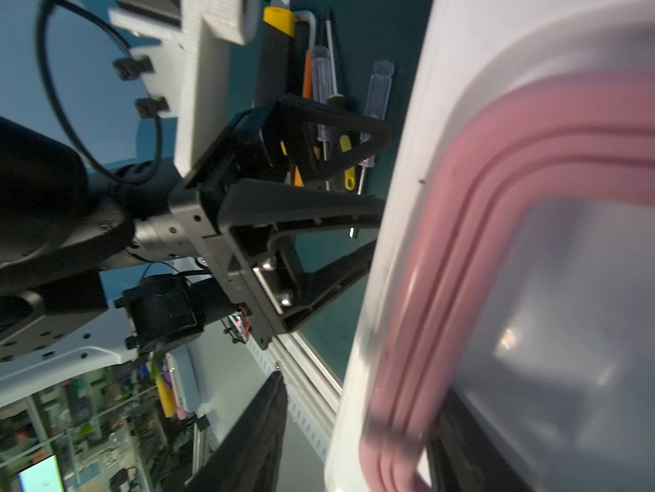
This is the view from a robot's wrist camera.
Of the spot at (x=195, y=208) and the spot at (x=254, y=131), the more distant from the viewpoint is the spot at (x=254, y=131).
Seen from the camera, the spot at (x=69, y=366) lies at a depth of 29.8 centimeters.
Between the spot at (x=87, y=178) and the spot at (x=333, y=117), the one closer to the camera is the spot at (x=87, y=178).
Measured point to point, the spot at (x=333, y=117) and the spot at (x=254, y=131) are 5.9 centimeters apart.
